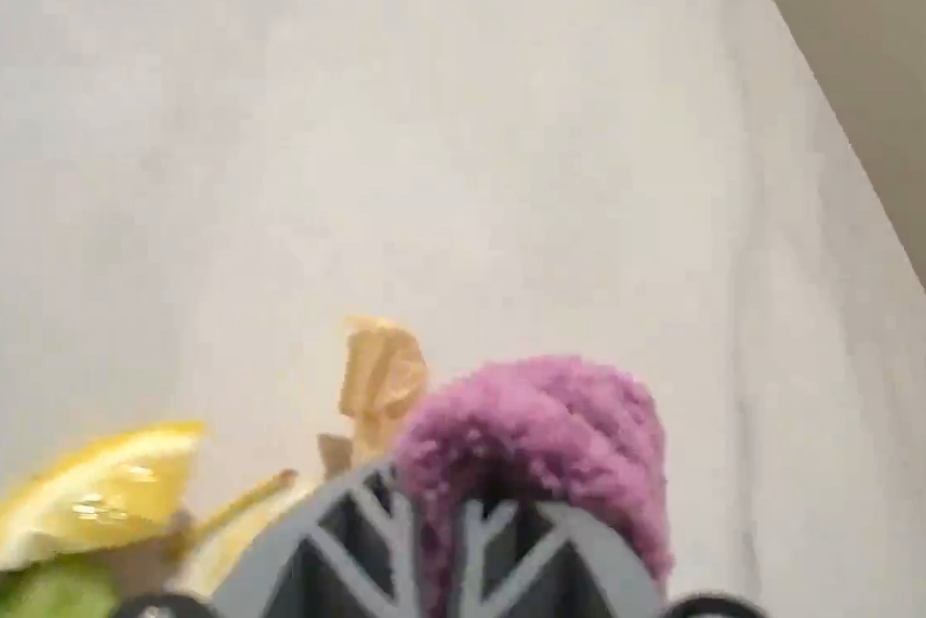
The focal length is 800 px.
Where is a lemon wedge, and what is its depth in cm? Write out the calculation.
Location: (116, 490)
Opposite edges: (73, 453), (101, 550)
Apparent size = √((101 − 73)² + (550 − 453)²) = 101 px
Physical size ≈ 1.5 cm
Distance = focal length × physical size ÷ apparent size = 800 × 1.5 ÷ 101 = 11.9 cm
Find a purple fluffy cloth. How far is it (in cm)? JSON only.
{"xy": [546, 428], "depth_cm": 9.6}
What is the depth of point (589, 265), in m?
0.263
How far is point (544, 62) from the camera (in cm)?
30.1
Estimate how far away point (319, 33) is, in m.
0.210
